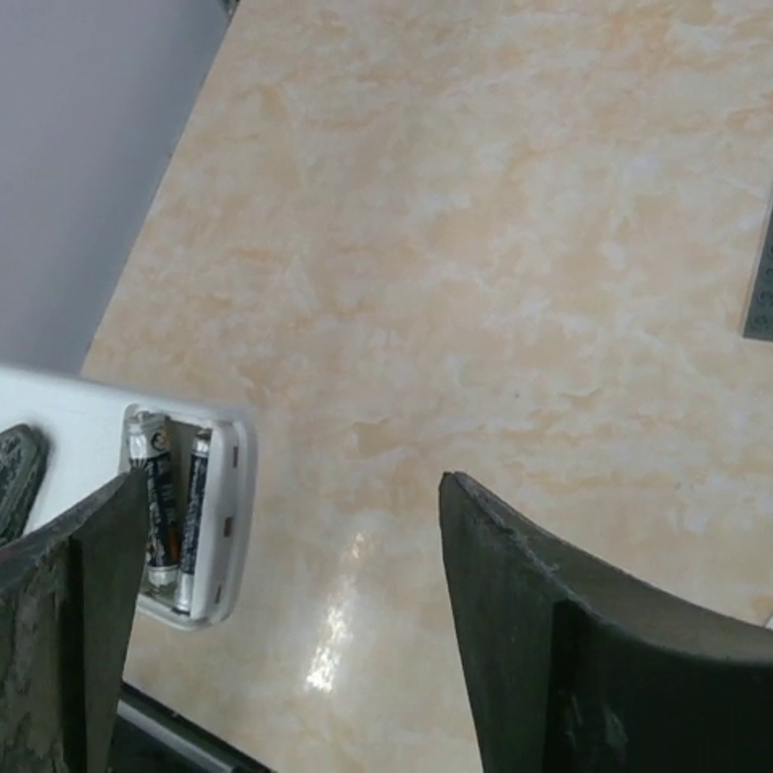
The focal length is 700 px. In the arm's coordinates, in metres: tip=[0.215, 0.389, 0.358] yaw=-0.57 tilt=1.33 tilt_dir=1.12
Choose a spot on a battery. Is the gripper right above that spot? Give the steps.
Battery: pixel (147, 427)
Going straight down, the gripper lands at: (551, 630)
Error right in the picture ≈ -0.037 m
Error up in the picture ≈ 0.018 m
Picture right, in the arm's axes = (cos(yaw), sin(yaw)) = (cos(-0.57), sin(-0.57)) = (0.842, -0.540)
Picture up, in the arm's axes = (-sin(yaw), cos(yaw)) = (0.540, 0.842)
Move = error right * picture right + error up * picture up = -0.037 * (0.842, -0.540) + 0.018 * (0.540, 0.842) = (-0.021, 0.035) m
Goal = tip + move = (0.215, 0.389) + (-0.021, 0.035) = (0.194, 0.424) m
Length of the move = sqrt((-0.021)^2 + 0.035^2) = 0.041 m
Lined up (within 0.02 m)? 0.041 >= 0.02, so no
